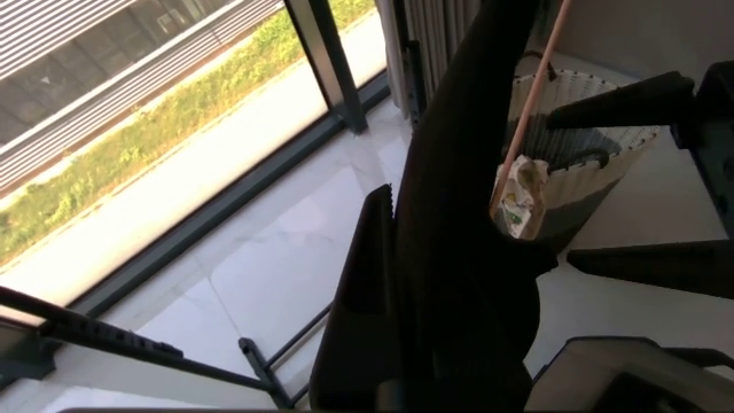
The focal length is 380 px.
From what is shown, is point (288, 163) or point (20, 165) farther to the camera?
point (20, 165)

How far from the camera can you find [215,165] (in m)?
2.77

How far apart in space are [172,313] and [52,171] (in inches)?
84.65

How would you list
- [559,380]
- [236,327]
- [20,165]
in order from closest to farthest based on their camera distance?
[559,380] < [236,327] < [20,165]

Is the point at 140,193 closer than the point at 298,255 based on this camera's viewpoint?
No

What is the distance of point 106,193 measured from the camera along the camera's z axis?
270.2cm

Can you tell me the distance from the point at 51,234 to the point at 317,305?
8.144 feet

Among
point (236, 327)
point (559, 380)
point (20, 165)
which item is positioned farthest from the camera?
point (20, 165)

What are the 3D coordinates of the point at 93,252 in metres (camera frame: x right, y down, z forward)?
(-1.826, 0.316, 2.511)

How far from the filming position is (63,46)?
7.866ft

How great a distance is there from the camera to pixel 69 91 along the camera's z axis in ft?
8.26

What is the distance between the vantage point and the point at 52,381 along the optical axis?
1.03 metres

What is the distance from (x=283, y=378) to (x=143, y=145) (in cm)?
251.8

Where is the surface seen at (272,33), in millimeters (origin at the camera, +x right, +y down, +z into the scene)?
(-755, -1401, 3052)

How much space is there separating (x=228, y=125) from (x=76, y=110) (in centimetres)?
97.4

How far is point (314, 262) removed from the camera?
1.06 m

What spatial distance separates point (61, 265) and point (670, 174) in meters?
3.27

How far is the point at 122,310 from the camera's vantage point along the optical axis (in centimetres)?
109.4

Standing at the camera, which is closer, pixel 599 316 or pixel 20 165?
pixel 599 316

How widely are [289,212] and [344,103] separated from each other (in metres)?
0.37

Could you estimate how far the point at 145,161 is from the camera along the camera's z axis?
2.83 m

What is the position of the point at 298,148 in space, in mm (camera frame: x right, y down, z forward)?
(-213, -185, 1208)

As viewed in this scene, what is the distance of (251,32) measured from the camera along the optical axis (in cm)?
299.6
